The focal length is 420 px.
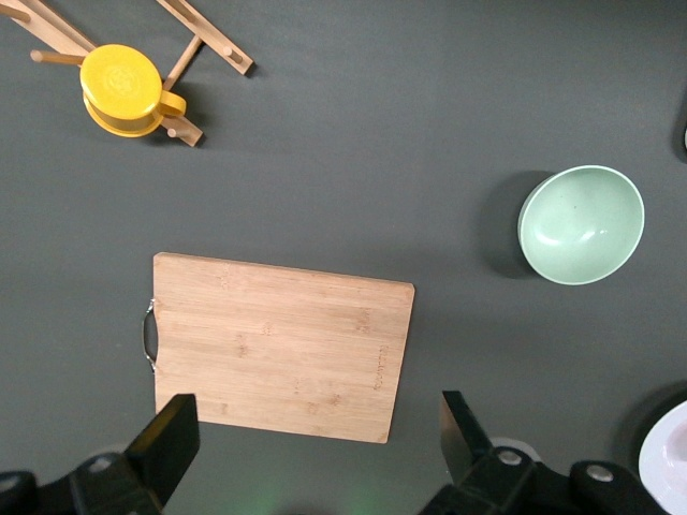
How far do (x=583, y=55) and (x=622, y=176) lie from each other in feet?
0.47

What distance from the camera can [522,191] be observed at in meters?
0.50

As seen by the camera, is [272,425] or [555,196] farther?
[272,425]

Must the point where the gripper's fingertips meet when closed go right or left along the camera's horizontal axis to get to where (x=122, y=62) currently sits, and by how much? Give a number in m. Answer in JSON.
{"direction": "left", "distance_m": 0.194}

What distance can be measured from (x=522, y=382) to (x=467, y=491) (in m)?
0.54

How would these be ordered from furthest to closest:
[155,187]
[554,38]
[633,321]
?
[633,321]
[155,187]
[554,38]

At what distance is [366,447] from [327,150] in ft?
1.38

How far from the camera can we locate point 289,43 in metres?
0.46

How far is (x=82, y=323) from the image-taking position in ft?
1.84

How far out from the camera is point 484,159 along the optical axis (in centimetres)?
49.2

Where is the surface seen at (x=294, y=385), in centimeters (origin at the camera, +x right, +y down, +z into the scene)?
(-7.1, 16.9, 56.6)

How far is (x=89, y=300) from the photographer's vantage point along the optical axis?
55.2 centimetres

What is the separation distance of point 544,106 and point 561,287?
224 millimetres

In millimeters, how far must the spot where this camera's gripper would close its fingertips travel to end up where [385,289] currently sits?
367

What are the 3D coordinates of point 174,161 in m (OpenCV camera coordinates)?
(-0.208, -0.122, 0.500)

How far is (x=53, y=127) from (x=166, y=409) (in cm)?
50.6

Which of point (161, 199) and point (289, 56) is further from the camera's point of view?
point (161, 199)

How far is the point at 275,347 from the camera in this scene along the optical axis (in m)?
0.55

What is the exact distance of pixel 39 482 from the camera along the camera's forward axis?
635 millimetres

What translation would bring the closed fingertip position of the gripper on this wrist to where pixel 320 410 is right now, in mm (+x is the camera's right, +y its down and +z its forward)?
(-26, 144, 412)

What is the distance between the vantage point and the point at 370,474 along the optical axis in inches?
24.32

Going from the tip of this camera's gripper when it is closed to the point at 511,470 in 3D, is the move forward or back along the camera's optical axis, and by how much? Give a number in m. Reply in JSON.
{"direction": "back", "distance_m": 0.065}

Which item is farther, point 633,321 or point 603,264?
point 633,321

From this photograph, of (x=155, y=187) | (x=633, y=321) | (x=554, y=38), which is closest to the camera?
(x=554, y=38)

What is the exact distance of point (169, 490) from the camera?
0.12 m

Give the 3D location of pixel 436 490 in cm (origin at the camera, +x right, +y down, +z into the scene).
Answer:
(13.5, 34.5, 62.3)

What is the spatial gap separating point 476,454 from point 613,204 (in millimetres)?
469
